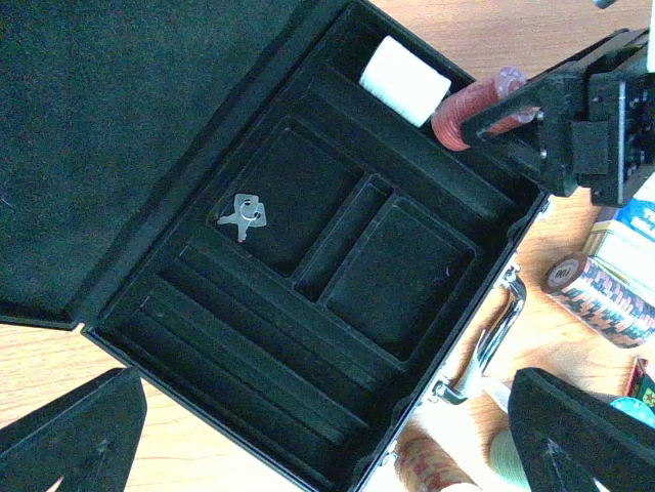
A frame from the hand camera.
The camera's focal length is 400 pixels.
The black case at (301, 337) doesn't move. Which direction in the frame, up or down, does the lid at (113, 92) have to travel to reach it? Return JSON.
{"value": "down"}
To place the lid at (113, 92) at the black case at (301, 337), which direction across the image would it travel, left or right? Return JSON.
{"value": "right"}
